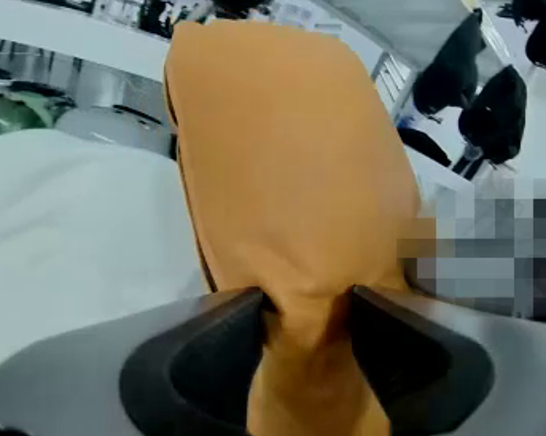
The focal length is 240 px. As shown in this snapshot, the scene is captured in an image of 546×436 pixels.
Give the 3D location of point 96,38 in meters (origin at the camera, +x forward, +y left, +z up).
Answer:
(0.222, 0.237, 0.213)

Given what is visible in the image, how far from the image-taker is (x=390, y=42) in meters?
0.804

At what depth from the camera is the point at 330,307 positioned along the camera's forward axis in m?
0.101

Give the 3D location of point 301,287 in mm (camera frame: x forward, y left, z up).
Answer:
(100, -11, -29)

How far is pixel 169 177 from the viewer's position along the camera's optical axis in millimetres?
375

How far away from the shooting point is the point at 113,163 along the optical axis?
0.343 metres

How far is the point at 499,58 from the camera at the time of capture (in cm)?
39.4

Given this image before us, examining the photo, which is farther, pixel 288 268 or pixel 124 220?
pixel 124 220

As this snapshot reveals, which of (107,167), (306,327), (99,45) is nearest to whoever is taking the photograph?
(306,327)

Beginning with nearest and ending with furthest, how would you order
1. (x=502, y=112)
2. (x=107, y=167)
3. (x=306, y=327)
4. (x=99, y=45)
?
(x=306, y=327)
(x=99, y=45)
(x=107, y=167)
(x=502, y=112)

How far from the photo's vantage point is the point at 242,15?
25.5 centimetres

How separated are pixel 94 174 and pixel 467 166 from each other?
1110mm

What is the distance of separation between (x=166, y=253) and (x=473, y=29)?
2.332 ft

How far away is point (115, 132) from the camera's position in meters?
0.505

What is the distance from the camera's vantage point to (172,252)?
0.362 m

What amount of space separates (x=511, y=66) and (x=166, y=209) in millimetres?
929

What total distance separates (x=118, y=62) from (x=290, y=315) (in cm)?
35.2

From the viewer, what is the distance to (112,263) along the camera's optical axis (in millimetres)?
337

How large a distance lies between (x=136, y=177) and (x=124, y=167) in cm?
2.4

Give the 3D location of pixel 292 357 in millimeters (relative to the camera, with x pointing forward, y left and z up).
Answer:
(97, -7, -58)

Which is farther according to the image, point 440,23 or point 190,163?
point 440,23

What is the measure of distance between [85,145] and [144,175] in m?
0.110

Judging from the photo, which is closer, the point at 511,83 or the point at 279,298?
the point at 279,298
